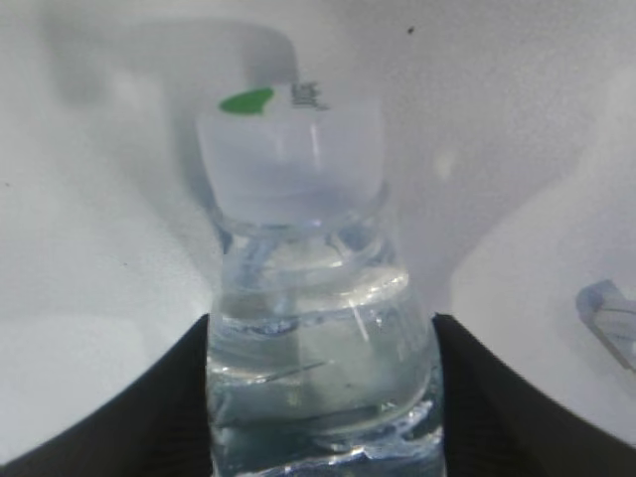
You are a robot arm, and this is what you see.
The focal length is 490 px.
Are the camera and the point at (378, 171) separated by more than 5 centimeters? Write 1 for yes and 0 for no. 1
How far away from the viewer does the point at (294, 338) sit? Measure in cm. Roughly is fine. 11 centimeters
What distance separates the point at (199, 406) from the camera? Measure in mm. 91 millimeters
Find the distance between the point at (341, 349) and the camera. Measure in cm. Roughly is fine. 11 centimeters
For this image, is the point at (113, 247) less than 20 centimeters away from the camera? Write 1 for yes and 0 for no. 1
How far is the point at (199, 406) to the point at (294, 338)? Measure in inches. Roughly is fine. 1 inch
